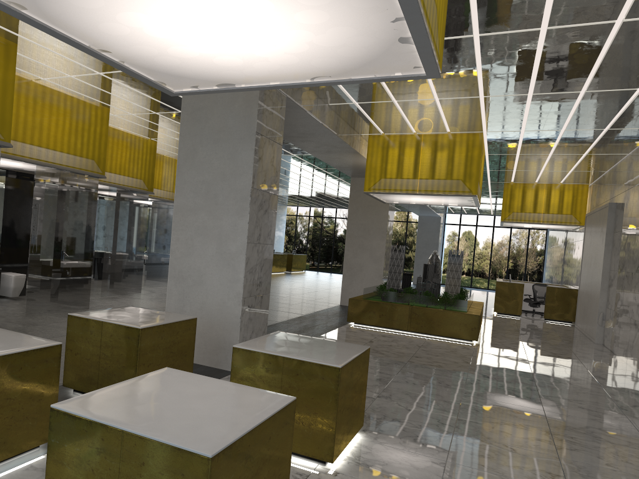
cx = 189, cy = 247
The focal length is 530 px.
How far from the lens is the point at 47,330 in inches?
471

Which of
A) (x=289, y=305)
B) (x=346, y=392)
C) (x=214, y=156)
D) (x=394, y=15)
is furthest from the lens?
(x=289, y=305)

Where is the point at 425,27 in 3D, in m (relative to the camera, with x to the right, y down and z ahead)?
(1.79, -1.67, 4.02)

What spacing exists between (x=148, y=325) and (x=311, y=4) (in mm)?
4626

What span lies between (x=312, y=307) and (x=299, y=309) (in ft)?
4.54

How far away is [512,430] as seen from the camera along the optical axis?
25.1 ft

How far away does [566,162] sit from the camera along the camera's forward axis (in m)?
17.9

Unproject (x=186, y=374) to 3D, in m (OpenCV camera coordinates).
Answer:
(-0.03, 1.16, 4.84)

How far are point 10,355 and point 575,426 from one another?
8.30m

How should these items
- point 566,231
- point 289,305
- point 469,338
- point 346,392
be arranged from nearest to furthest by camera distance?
point 346,392
point 469,338
point 289,305
point 566,231

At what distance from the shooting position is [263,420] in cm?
380

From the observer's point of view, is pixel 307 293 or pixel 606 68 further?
pixel 307 293

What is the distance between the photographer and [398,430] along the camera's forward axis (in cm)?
724

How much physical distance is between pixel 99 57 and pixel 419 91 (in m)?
8.54

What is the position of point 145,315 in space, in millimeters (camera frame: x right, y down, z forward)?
(-670, 1025, 7993)

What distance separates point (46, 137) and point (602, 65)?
456 inches

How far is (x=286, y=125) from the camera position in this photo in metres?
13.3

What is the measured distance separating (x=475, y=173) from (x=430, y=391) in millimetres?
7922

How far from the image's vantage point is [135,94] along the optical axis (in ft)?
44.9

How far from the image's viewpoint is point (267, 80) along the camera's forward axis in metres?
5.74

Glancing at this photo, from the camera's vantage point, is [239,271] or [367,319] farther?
[367,319]

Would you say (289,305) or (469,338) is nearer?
(469,338)

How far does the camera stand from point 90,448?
3.55 metres
